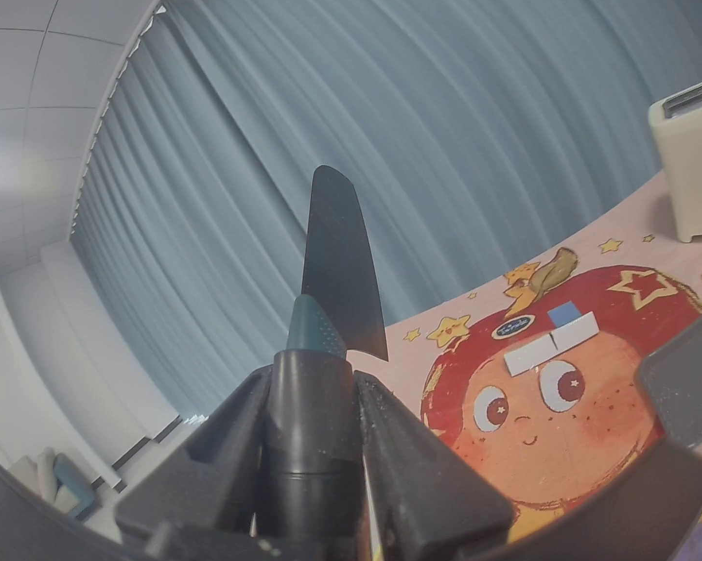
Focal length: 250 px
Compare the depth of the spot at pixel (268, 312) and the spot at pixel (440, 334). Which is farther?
the spot at pixel (268, 312)
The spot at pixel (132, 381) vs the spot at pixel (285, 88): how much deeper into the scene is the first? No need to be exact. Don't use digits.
one hundred fifty centimetres
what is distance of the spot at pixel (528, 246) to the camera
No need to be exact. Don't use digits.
eighty-seven centimetres
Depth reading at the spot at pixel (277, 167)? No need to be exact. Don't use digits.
ninety-nine centimetres
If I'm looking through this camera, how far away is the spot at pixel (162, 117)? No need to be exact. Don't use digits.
one hundred four centimetres
